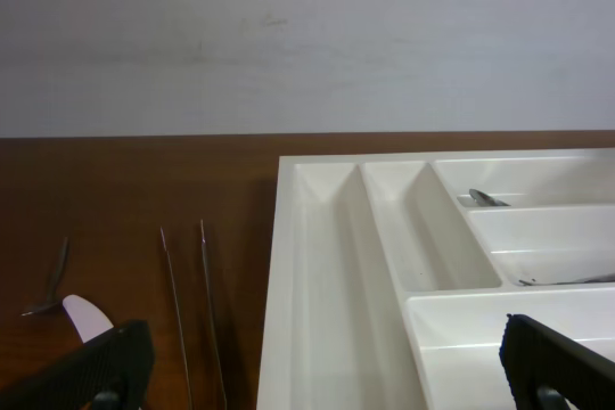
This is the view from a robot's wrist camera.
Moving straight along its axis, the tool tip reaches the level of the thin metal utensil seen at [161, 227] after 11 inches.
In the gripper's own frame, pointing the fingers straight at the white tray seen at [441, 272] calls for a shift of 4 inches right and 5 inches down.
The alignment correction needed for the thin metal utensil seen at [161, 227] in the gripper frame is 7 inches left and 5 inches down.
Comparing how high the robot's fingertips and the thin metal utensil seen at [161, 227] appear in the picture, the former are lower.
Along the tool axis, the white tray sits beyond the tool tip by 8 inches.
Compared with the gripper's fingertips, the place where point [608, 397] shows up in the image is lower.
